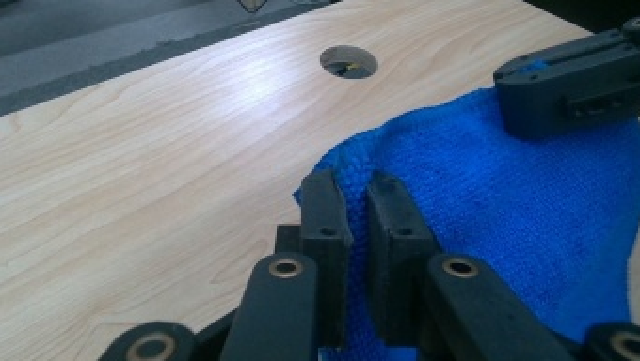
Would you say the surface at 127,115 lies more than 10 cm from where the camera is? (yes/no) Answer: yes
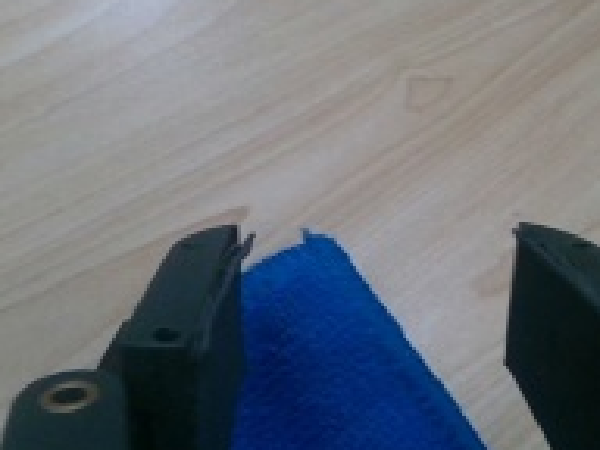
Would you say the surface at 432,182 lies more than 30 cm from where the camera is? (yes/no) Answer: no
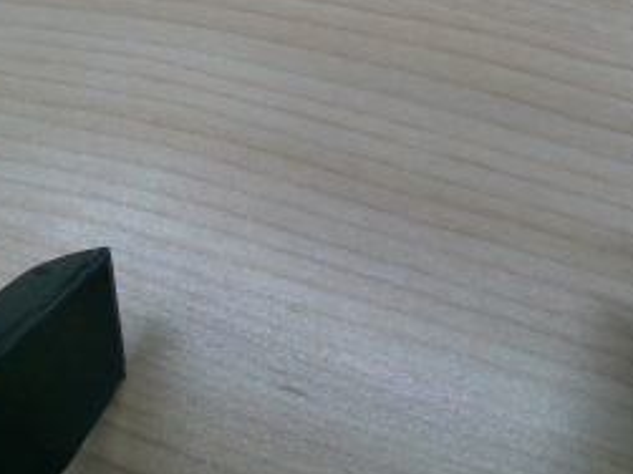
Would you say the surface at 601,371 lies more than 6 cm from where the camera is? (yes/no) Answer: yes
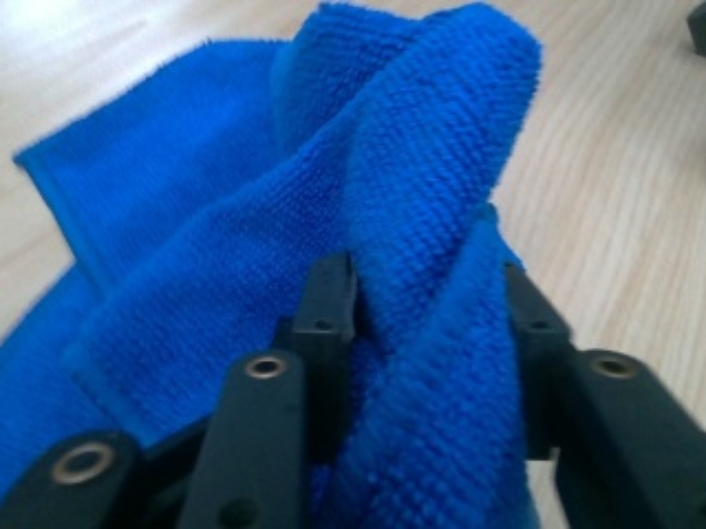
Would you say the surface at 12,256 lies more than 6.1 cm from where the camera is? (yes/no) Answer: yes
